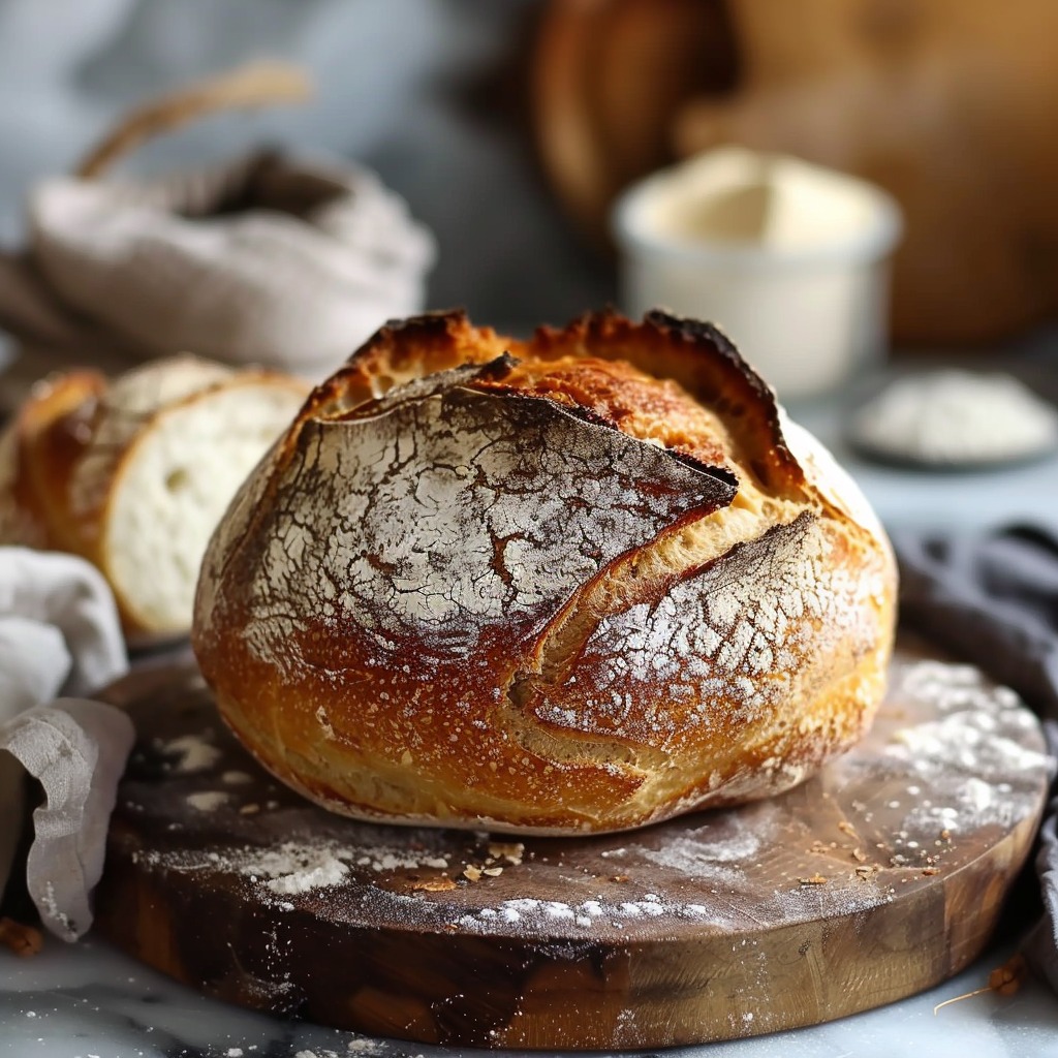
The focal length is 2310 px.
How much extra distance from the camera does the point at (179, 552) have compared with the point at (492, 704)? ~25.9 centimeters
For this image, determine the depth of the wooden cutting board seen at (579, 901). ~69.0 centimeters
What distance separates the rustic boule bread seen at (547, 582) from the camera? ~69.5 centimeters
